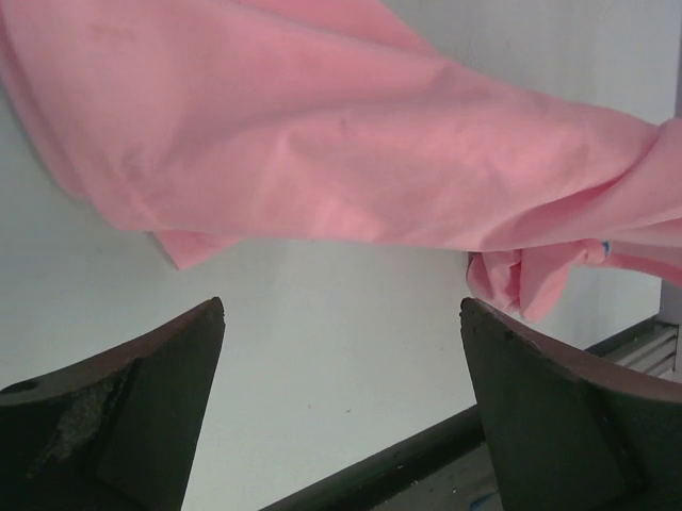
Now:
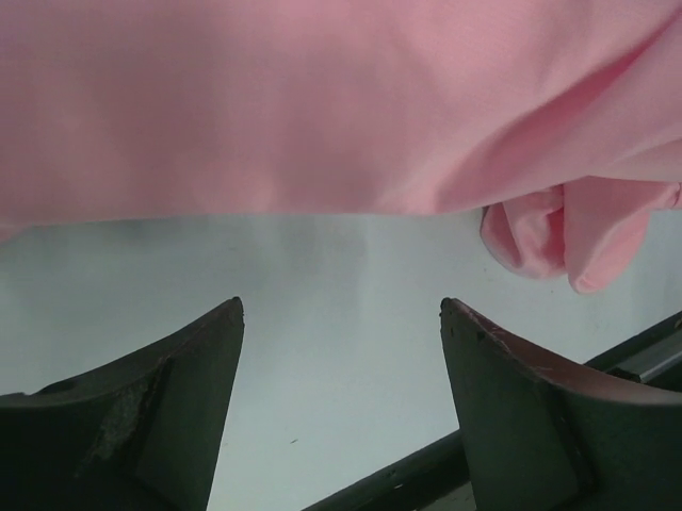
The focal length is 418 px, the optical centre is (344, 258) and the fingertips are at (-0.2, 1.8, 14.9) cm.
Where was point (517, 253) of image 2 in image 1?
[490, 290]
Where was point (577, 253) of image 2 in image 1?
[527, 292]
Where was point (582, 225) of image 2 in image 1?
[532, 273]
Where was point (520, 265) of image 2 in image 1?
[492, 298]
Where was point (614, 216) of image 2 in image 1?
[552, 268]
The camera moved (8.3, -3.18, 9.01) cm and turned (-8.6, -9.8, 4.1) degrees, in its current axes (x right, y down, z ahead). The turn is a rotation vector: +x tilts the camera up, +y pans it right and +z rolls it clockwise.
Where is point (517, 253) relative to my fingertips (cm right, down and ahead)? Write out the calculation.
Same point in image 1: (490, 290)
Lens distortion: small
Corrected for the turn = (490, 290) rotated by (8.6, 9.8, -4.1) degrees = (576, 213)
Disparity in x = 576 - 517 = 59 px
Pixels from centre = 576 - 344 = 232 px
Depth = (focal length · move right - pixels from centre · move ahead) / disparity = (418 · 8.3 - 232 · 9.01) / 59 = (3469.4 - 2090.32) / 59 = 1379.08 / 59 = 23.4 cm
Right of the camera = (x - centre x) · depth / focal length = (517 - 344) · 23.4 / 418 = 9.7 cm
Down from the camera = (y - centre y) · depth / focal length = (253 - 258) · 23.4 / 418 = -0.3 cm
Offset = (right, down, depth) - fingertips = (9.7, -0.3, 23.4) - (-0.2, 1.8, 14.9) = (9.9, -2.1, 8.5) cm
Between the fingers? no
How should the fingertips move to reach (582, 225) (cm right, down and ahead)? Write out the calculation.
Same point in image 1: (532, 273)
Lens distortion: small
Corrected for the turn = (532, 273) rotated by (8.6, 9.8, -4.1) degrees = (627, 190)
Disparity in x = 627 - 582 = 45 px
Pixels from centre = 627 - 344 = 283 px
Depth = (focal length · move right - pixels from centre · move ahead) / disparity = (418 · 8.3 - 283 · 9.01) / 45 = (3469.4 - 2549.83) / 45 = 919.57 / 45 = 20.4 cm
Right of the camera = (x - centre x) · depth / focal length = (582 - 344) · 20.4 / 418 = 11.6 cm
Down from the camera = (y - centre y) · depth / focal length = (225 - 258) · 20.4 / 418 = -1.6 cm
Offset = (right, down, depth) - fingertips = (11.6, -1.6, 20.4) - (-0.2, 1.8, 14.9) = (11.8, -3.4, 5.5) cm
Between the fingers? no
